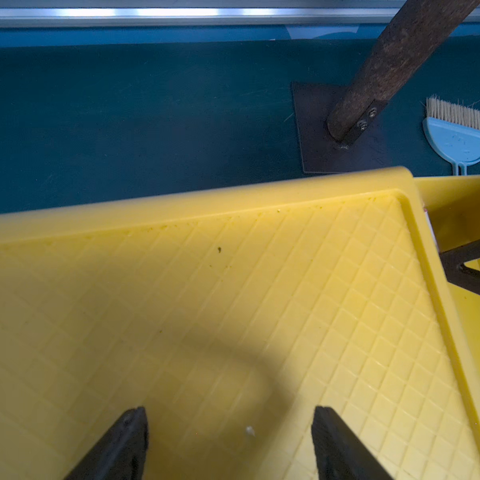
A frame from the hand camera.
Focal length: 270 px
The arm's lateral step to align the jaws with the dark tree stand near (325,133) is 5.4 inches right.
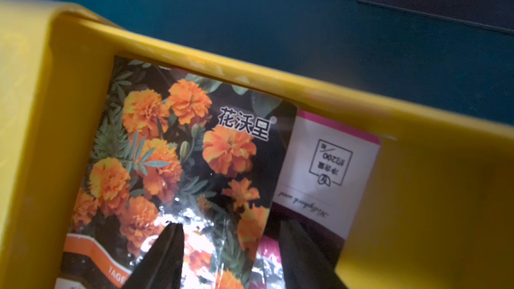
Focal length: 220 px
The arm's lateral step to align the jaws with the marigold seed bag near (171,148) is 1.2 inches left.
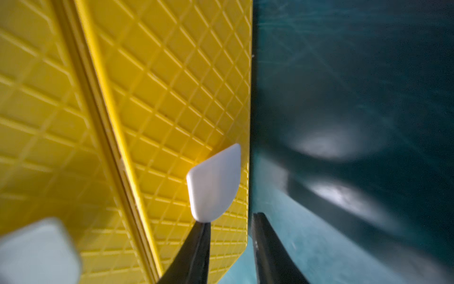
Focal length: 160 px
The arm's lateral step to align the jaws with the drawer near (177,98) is 1.1 inches left.
